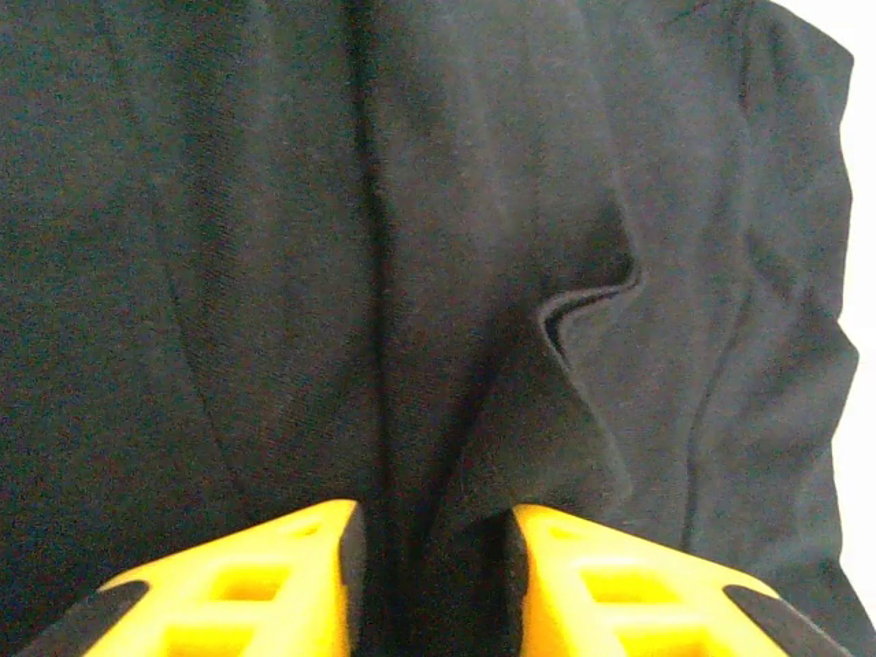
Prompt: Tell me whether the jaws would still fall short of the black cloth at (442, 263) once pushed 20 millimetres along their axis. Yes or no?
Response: yes

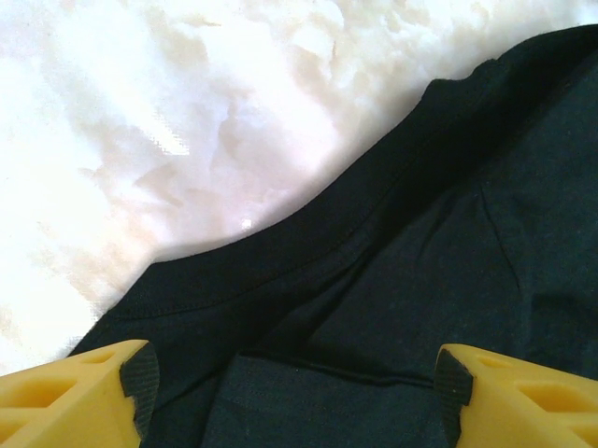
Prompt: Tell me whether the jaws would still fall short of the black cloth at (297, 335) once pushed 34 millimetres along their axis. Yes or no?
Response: yes

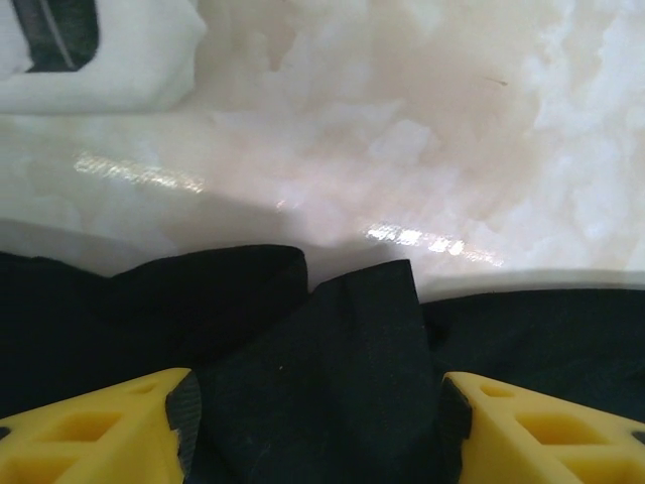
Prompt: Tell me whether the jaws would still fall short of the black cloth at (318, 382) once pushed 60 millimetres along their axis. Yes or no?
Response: no

